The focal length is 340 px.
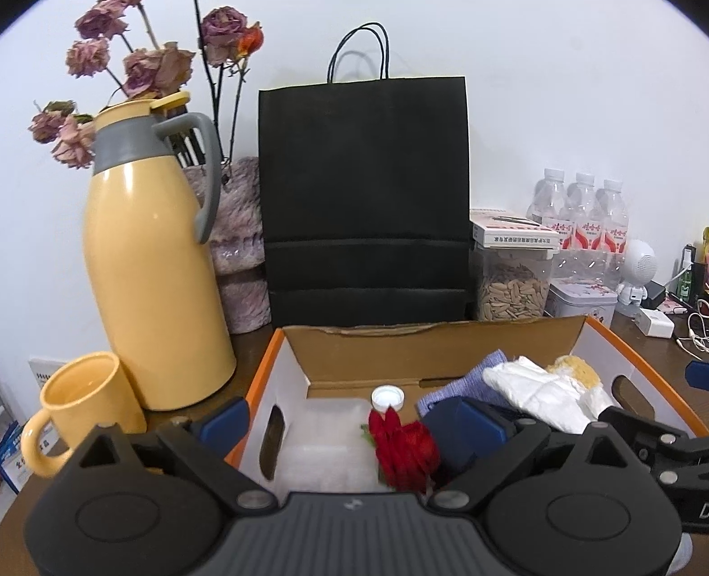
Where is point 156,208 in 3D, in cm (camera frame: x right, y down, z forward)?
(-17.8, -7.7, 26.0)

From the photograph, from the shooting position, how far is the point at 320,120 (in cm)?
36.5

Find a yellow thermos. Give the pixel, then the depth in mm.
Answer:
(151, 276), 265 mm

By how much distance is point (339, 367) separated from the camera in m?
0.326

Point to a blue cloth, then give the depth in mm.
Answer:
(466, 385), 268 mm

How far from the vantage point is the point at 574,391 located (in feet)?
0.639

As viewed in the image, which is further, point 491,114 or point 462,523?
point 491,114

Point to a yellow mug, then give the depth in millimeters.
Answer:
[83, 403], 198 millimeters

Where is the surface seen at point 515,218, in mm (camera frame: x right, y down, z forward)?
(220, -99, 417)

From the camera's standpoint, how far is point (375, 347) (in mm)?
318

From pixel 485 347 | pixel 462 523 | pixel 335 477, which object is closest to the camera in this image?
pixel 462 523

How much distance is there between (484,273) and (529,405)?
239 mm

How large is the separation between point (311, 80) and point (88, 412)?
0.502m

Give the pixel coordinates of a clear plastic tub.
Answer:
[327, 443]

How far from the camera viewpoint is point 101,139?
0.233 metres

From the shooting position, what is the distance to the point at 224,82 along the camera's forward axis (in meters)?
0.411

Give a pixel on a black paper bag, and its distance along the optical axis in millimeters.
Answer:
(363,200), 391 millimeters

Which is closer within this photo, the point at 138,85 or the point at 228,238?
the point at 138,85

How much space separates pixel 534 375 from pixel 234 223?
373mm

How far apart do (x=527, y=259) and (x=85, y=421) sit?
0.502 m

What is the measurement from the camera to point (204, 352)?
318mm

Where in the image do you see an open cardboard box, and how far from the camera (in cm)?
[435, 344], 31.6 cm

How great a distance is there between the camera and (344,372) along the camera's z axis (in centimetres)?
32.9
